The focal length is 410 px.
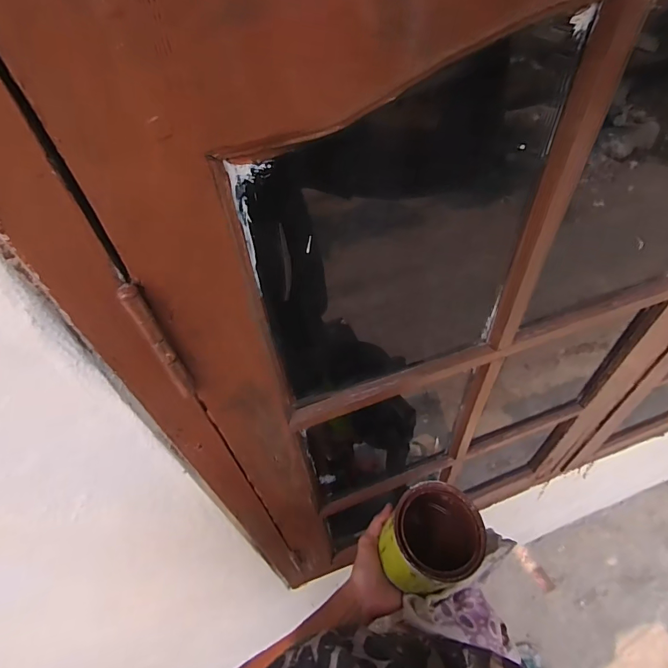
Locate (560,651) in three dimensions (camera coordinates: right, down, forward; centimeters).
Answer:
(92.8, 130.0, 167.8)

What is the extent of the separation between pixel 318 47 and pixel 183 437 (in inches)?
12.20

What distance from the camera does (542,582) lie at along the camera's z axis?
174.2 centimetres

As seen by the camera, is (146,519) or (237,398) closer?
(237,398)

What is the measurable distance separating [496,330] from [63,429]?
398 millimetres

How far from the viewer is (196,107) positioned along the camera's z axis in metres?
0.182

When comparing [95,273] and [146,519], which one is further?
[146,519]

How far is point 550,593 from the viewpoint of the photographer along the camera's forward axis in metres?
1.775

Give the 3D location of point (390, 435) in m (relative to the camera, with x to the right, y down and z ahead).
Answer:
(0.097, 0.174, 0.702)

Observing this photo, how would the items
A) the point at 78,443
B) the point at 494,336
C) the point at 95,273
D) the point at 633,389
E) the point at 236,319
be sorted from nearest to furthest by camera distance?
the point at 95,273
the point at 236,319
the point at 78,443
the point at 494,336
the point at 633,389

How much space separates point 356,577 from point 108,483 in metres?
0.331

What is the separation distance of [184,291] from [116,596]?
0.570 metres

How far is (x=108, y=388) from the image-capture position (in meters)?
0.287

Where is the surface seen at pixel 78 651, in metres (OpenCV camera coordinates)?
(-0.365, 0.454, 0.584)

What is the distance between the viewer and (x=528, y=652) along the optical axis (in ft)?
5.115

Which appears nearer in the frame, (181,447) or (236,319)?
(236,319)

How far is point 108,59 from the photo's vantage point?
16.1 centimetres

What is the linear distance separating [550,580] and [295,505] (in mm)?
1738

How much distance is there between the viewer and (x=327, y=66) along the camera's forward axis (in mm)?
189

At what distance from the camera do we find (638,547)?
1.553 meters

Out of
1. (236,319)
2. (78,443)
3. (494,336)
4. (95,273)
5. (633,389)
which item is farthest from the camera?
(633,389)

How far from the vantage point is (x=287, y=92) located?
0.193 metres

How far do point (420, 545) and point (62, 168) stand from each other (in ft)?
1.820
